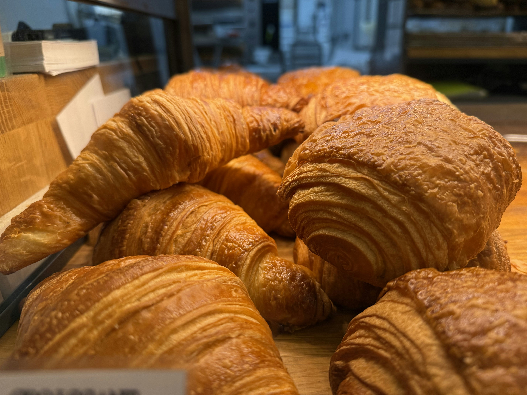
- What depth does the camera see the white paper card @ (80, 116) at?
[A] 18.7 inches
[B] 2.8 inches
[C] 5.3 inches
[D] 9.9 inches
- A
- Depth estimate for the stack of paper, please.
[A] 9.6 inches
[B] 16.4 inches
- B
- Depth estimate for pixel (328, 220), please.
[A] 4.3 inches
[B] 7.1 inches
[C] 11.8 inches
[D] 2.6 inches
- C
